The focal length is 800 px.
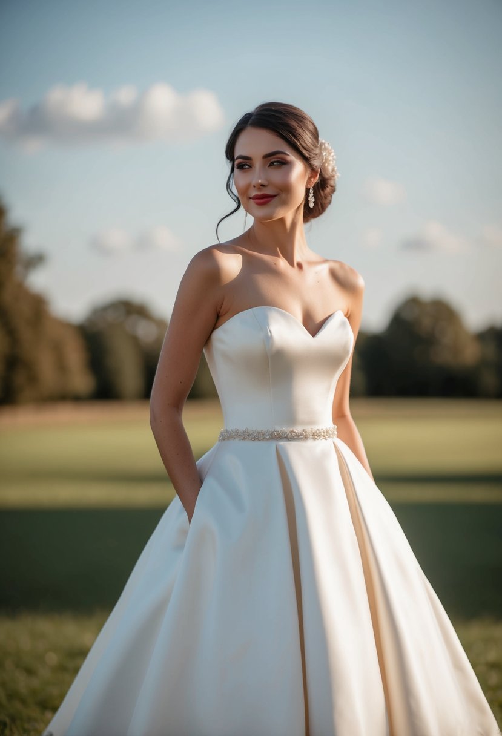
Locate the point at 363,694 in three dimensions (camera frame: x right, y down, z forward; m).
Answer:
(0.37, 1.08, 2.67)

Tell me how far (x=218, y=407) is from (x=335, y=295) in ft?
146

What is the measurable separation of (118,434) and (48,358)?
6.12 metres

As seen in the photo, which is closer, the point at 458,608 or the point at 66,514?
the point at 458,608

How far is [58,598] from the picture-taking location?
7668 mm

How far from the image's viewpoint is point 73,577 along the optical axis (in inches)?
348

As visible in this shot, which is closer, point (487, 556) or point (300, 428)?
point (300, 428)

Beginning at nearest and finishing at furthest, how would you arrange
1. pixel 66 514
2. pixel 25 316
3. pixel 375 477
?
pixel 66 514, pixel 375 477, pixel 25 316

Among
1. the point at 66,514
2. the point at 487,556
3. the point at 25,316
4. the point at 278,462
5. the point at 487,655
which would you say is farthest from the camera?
the point at 25,316

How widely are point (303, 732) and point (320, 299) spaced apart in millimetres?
1556

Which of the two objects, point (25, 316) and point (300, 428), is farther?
point (25, 316)

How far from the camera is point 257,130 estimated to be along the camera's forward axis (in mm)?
3088

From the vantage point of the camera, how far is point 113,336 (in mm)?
48594

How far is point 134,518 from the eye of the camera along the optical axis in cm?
1396

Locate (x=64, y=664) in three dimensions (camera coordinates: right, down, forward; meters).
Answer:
(-1.20, 1.91, 5.17)

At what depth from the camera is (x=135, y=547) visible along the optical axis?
11.0 meters

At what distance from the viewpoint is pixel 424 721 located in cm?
272

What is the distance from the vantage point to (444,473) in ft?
73.1

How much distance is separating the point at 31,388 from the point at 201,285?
3952cm

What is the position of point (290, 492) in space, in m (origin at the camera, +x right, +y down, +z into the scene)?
(0.14, 0.45, 2.90)

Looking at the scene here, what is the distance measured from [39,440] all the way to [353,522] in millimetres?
33432

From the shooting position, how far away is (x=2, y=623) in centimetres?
652

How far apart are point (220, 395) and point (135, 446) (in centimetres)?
2871
